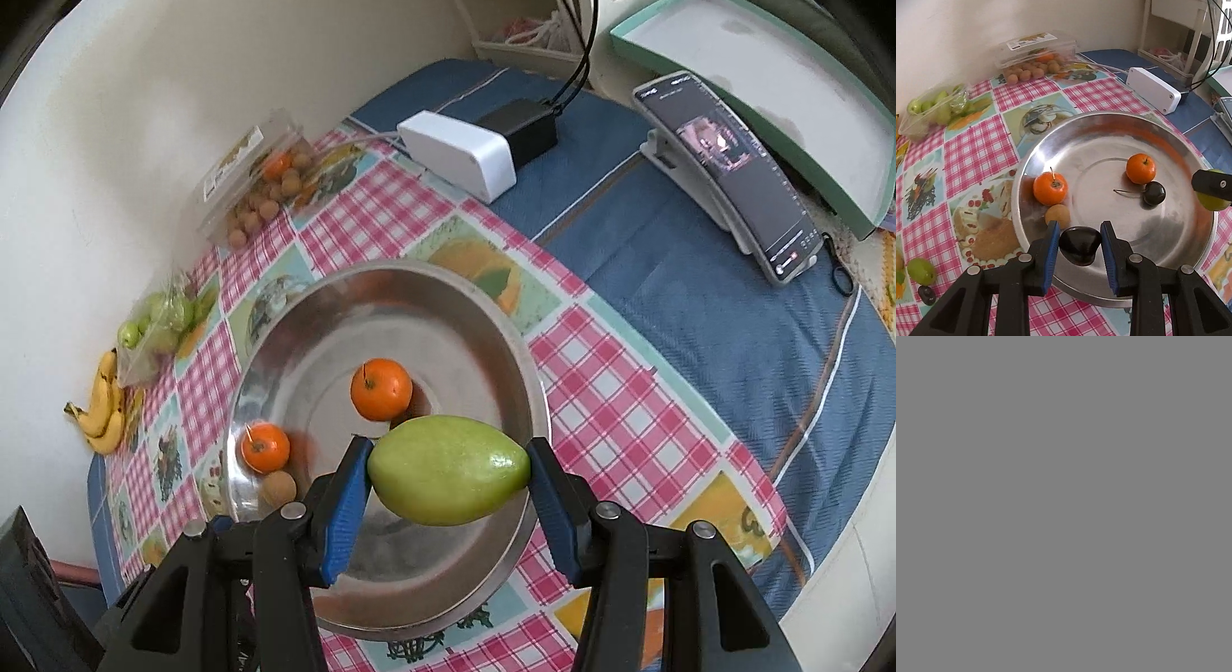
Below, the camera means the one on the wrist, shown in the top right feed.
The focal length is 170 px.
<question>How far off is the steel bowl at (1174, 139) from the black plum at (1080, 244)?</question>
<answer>19.1 centimeters</answer>
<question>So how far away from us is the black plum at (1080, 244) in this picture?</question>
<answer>10.0 centimeters</answer>
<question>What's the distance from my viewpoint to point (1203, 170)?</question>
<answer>10.6 centimeters</answer>
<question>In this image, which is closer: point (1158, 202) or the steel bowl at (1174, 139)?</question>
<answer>point (1158, 202)</answer>
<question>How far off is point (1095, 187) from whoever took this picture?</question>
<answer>20.2 centimeters</answer>
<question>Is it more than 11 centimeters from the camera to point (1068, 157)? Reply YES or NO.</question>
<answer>YES</answer>
